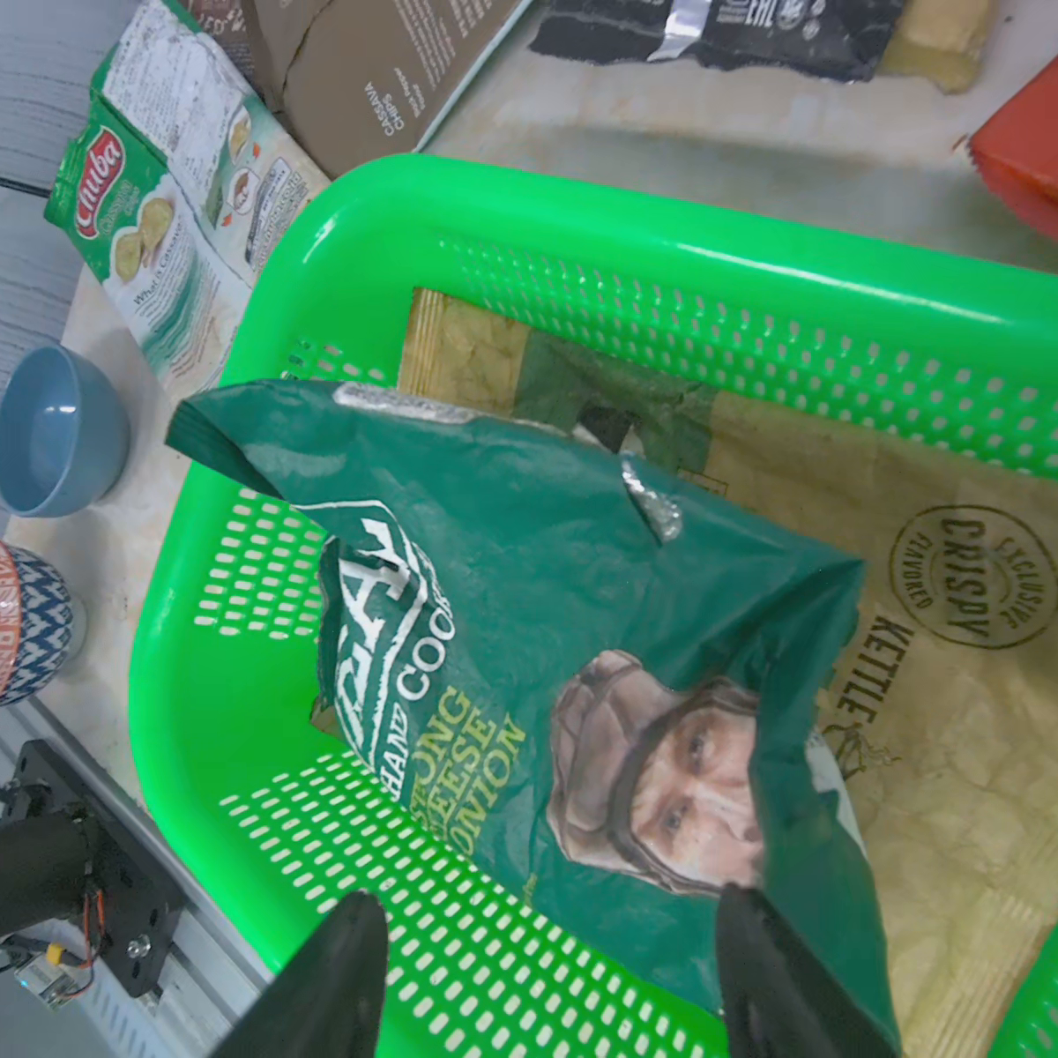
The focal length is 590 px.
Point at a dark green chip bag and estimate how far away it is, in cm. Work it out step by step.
Position in the image: (543, 640)
Endpoints: (475, 863), (658, 470)
Apparent size = √((658 − 475)² + (863 − 470)²) = 434 px
Actual size ≈ 14.1 cm
Distance = focal length × actual size / apparent size = 590 × 14.1 / 434 = 19.2 cm
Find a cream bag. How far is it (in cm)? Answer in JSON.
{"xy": [1000, 733], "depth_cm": 18.0}
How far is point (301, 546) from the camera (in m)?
0.28
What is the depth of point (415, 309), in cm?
25.7
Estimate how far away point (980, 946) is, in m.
0.19
